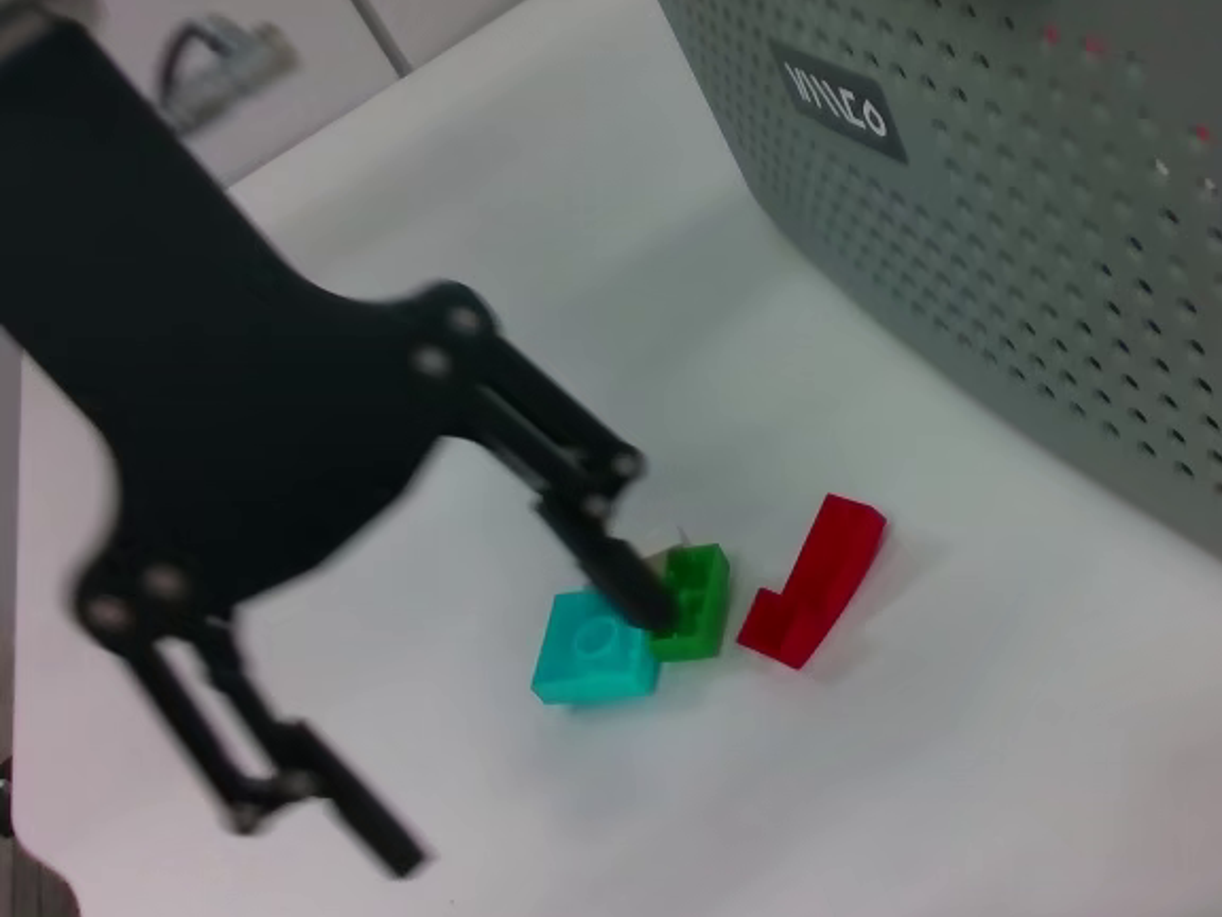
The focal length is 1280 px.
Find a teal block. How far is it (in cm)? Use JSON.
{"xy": [597, 659], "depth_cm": 33.8}
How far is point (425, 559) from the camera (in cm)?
42.0
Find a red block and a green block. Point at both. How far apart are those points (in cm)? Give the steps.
Red block: at (786, 627), depth ≈ 32.3 cm
Green block: at (694, 572), depth ≈ 34.8 cm
Gap in the image plane ≈ 2.5 cm
Depth gap = 34.8 - 32.3 = 2.5 cm
Distance = √(gap in the image plane² + depth gap²) = √(2.5² + 2.5²) = 3.5 cm
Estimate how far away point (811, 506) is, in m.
0.362
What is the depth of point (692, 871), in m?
0.301
